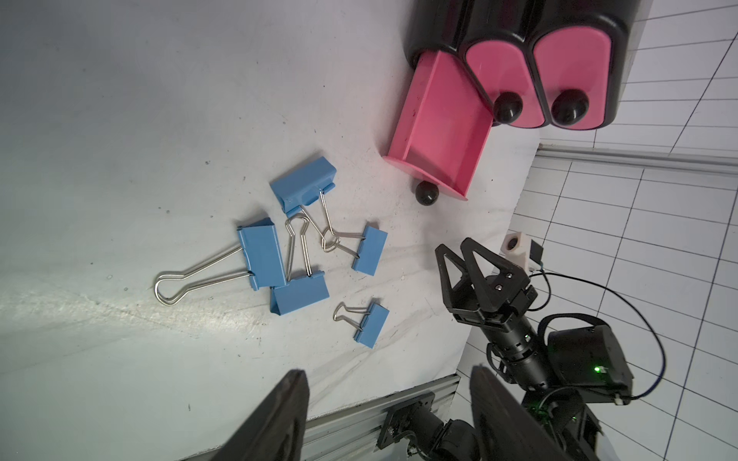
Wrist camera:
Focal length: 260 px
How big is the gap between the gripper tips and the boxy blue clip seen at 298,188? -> 157 millimetres
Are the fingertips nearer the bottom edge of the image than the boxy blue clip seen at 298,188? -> yes
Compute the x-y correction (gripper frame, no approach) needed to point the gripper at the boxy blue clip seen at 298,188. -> 66 millimetres left / 22 millimetres up
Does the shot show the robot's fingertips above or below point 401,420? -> above
